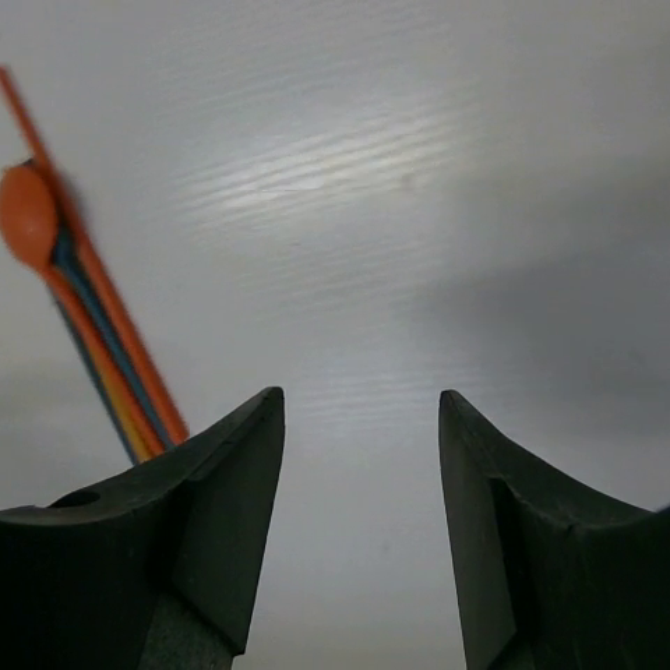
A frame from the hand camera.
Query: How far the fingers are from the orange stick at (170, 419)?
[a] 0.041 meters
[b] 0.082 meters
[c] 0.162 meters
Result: c
